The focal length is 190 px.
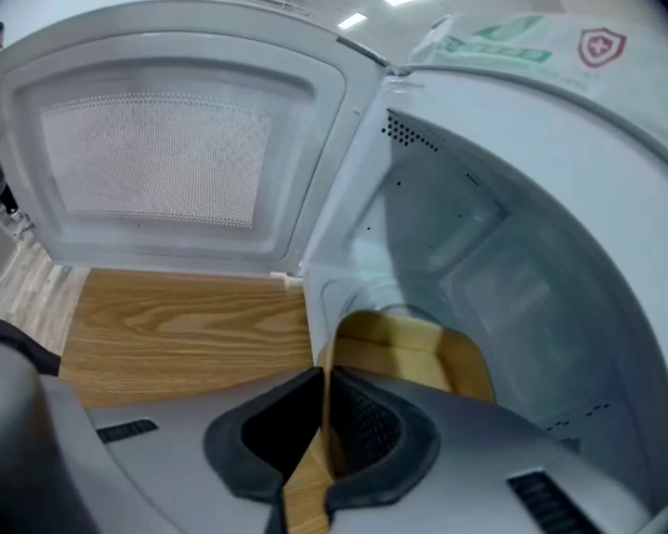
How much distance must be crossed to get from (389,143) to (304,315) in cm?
20.2

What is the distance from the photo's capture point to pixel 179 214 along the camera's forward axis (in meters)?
0.138

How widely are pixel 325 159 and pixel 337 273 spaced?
13.1 centimetres

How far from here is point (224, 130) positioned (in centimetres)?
10.4

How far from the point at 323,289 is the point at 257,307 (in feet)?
0.268

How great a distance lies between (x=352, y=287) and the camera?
0.229 metres

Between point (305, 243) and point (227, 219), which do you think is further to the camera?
point (305, 243)

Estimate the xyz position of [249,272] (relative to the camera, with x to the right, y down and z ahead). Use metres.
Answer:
(-0.103, 0.006, 0.217)

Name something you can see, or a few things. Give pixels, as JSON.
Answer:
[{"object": "yellow container", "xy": [419, 353]}, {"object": "open microwave", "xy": [531, 258]}]

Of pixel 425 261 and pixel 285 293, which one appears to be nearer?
pixel 285 293

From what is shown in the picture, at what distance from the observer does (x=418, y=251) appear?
0.258 m

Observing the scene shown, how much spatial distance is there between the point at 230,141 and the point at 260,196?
5.2 cm

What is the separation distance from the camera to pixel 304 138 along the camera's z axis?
12.3 cm

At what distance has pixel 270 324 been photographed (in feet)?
0.673

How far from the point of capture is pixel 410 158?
0.142m

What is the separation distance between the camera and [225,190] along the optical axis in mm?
139

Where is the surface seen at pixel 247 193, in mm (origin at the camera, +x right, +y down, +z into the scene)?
(-74, -64, 147)

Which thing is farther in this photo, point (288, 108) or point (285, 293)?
point (285, 293)
